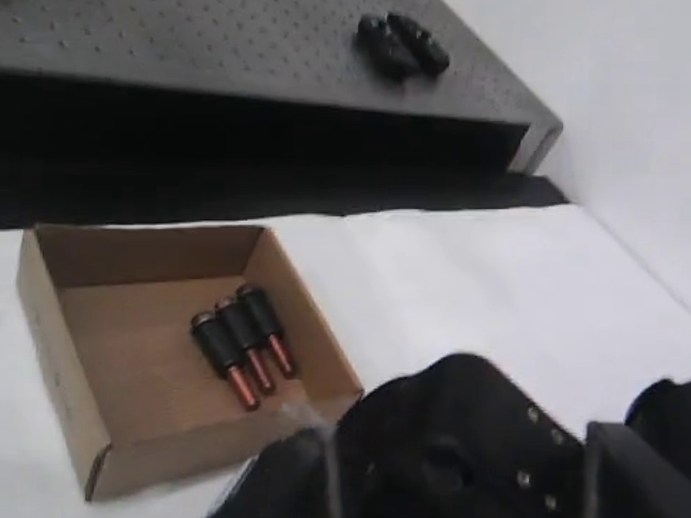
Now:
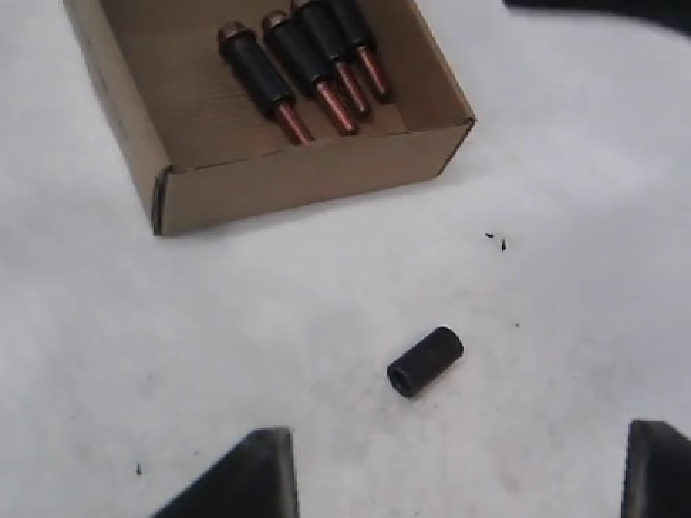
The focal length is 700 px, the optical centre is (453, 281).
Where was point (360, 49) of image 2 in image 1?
[271, 337]
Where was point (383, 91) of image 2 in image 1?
[289, 369]
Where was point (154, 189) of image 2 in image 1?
[92, 466]
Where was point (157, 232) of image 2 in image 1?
[87, 499]
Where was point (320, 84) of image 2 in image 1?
[232, 367]
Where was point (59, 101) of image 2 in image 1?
[12, 393]
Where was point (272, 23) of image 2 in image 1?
[199, 321]
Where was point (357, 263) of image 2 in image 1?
hidden
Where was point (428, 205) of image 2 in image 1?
hidden
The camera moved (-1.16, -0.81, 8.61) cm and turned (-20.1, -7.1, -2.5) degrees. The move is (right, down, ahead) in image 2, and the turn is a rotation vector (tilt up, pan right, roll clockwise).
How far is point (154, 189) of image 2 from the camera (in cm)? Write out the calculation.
Same point in image 1: (92, 466)
Lens distortion: small
Without the rotation = (92, 466) rotated by (20.1, 7.1, 2.5) degrees = (202, 200)
Parallax in x = 202 - 154 = 48 px
Pixels from centre = 202 - 453 = -251 px
Depth = (focal length × move right - pixels from centre × move ahead) / parallax = (700 × (-1.16) - (-251) × 8.61) / 48 = (-812 - (-2161.11)) / 48 = 1349.11 / 48 = 28.1 cm
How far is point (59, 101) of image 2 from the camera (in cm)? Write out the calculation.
Same point in image 1: (12, 393)
Lens distortion: small
Without the rotation = (12, 393) rotated by (20.1, 7.1, 2.5) degrees = (123, 129)
Parallax in x = 123 - 59 = 64 px
Pixels from centre = 123 - 453 = -330 px
Depth = (focal length × move right - pixels from centre × move ahead) / parallax = (700 × (-1.16) - (-330) × 8.61) / 64 = (-812 - (-2841.3)) / 64 = 2029.3 / 64 = 31.7 cm
